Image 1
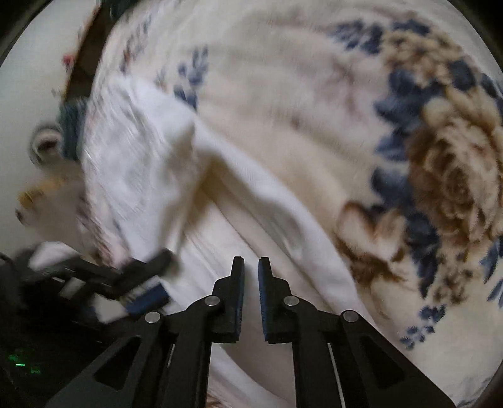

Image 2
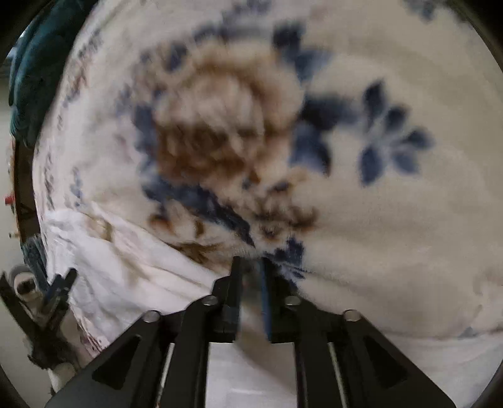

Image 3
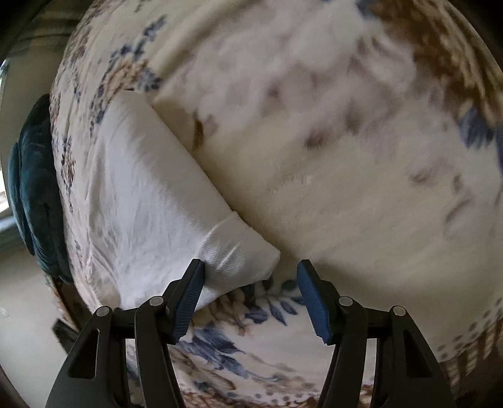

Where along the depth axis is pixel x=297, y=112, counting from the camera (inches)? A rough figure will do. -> 5 in.
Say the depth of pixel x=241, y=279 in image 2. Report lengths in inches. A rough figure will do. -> 4 in.
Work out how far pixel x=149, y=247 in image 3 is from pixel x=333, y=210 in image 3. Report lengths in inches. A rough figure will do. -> 6 in.
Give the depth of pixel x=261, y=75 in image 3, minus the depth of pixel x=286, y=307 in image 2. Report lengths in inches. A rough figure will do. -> 2 in.
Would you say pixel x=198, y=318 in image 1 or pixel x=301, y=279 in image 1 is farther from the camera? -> Pixel x=301, y=279 in image 1.
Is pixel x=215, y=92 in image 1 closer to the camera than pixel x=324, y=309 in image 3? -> No.
